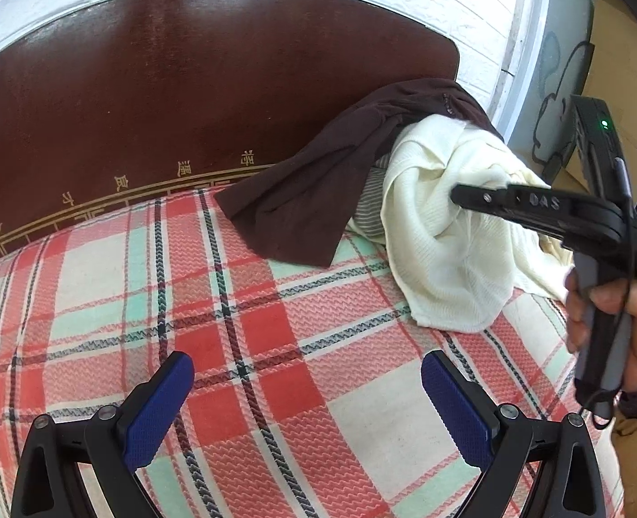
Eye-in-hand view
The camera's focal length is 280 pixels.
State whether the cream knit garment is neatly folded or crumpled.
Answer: It is crumpled.
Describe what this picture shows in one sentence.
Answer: A hand-held gripper device and its dark blue-padded jaws are seen over a bed with a red, white and green plaid cover, where a cream knit garment and a dark brown one lie in a pile near a dark brown headboard.
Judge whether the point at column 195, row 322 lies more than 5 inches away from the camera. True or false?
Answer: True
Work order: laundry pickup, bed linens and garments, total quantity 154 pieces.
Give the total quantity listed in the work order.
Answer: 154 pieces
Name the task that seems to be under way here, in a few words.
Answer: Handling clothes on a bed
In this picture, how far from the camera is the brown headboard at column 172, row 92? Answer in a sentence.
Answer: The estimated depth of the brown headboard at column 172, row 92 from the camera is 7.8 inches.
